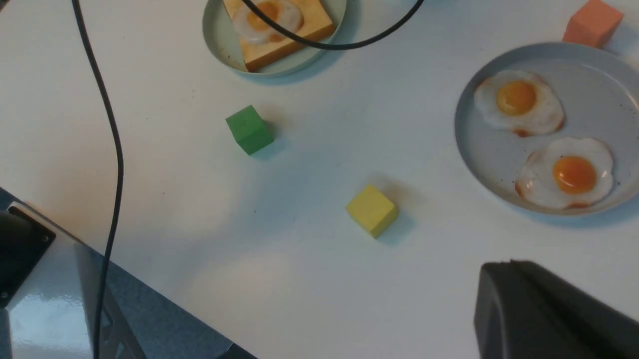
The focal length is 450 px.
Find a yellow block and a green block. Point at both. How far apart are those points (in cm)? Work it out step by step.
Yellow block: pixel (372, 209), depth ≈ 43.0 cm
Green block: pixel (249, 129), depth ≈ 48.5 cm
Offset in the image plane ≈ 15.1 cm
Depth offset = 48.5 − 43.0 = 5.5 cm
Distance = √(offset in the image plane² + depth offset²) = √(15.1² + 5.5²) = 16.1 cm
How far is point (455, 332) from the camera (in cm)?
40.9
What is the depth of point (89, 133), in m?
0.588
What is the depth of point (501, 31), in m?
0.509
